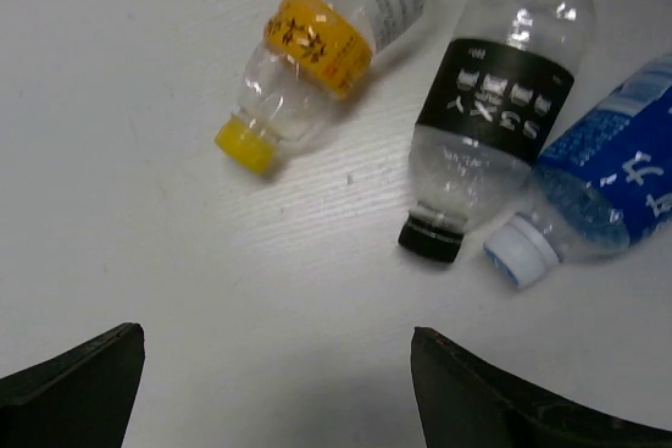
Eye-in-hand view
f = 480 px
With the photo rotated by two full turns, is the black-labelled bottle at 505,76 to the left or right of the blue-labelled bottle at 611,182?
left
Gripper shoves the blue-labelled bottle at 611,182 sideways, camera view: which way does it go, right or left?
right
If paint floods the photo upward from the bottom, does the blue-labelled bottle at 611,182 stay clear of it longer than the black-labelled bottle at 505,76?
no
